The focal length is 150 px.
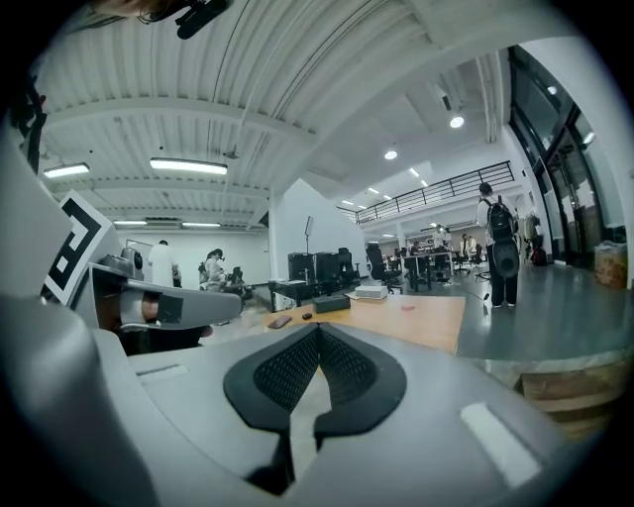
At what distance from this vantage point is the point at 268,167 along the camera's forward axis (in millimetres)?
2460

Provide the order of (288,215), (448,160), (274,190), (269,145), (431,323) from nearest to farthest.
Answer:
1. (431,323)
2. (269,145)
3. (274,190)
4. (288,215)
5. (448,160)

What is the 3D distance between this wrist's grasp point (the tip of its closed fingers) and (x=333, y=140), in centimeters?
215.6

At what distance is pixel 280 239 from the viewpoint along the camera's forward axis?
2965 millimetres

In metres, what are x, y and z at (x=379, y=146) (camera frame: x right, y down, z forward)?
(2.416, -4.250, 5.075)

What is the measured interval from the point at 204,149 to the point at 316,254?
10.401ft

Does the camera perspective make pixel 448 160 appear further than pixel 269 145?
Yes

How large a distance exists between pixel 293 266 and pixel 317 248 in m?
1.067

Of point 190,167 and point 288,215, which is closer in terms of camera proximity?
point 190,167

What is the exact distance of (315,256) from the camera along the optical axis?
3.835 m

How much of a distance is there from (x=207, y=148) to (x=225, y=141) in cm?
32.7

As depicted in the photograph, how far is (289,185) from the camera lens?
8.959ft

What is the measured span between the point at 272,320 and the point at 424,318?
2.749 feet

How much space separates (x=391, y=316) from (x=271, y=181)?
3.194m

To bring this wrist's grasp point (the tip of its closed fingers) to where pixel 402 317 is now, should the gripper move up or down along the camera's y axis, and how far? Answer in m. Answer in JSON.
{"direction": "down", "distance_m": 0.294}

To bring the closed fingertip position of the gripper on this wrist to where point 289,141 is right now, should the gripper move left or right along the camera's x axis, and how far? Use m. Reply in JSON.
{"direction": "left", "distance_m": 0.433}

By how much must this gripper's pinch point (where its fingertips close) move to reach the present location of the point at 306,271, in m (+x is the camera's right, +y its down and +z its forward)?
(-0.188, 0.248, 2.096)

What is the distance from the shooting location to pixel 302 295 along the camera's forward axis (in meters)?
1.564

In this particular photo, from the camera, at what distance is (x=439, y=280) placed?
122.43 inches

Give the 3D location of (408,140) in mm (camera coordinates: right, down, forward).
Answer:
(3476, -4369, 4566)

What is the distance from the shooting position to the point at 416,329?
53.1 cm

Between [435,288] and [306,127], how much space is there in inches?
145.83

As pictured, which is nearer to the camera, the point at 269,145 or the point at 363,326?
the point at 363,326

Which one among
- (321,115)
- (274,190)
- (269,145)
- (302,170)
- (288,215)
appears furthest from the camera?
(288,215)

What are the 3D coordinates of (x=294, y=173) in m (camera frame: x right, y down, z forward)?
(-0.424, -1.316, 2.353)

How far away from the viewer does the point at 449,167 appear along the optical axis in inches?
175.42

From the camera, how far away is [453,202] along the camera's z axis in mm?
4355
